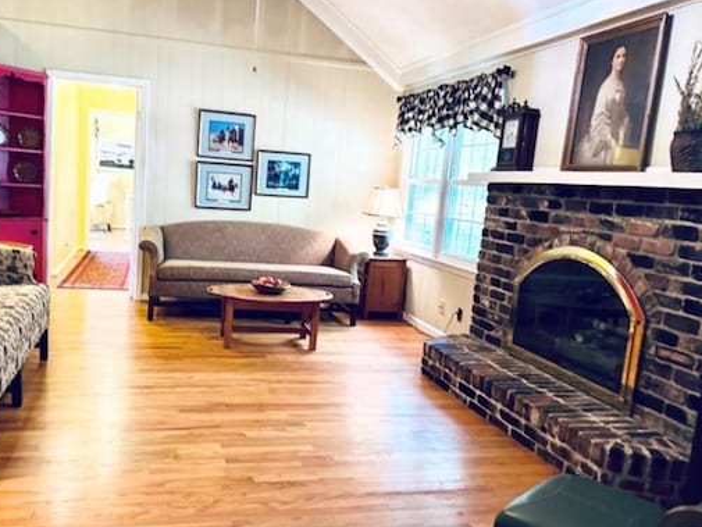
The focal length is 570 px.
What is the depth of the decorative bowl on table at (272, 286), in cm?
432.8
